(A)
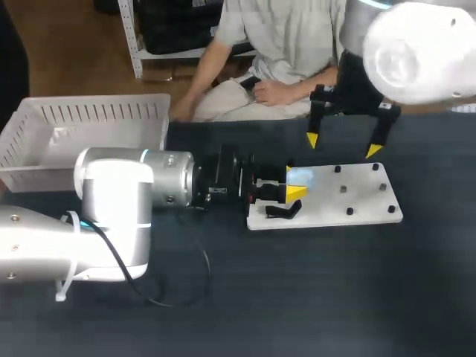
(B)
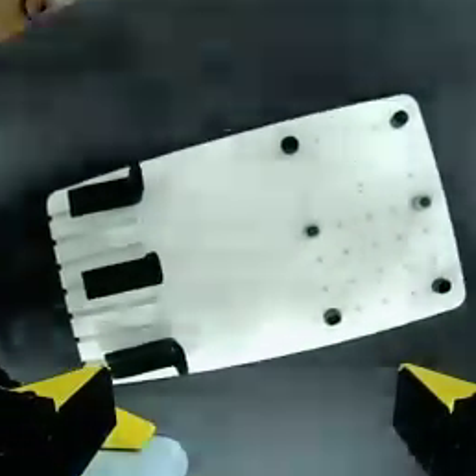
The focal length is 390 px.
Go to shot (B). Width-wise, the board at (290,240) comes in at 16 centimeters.
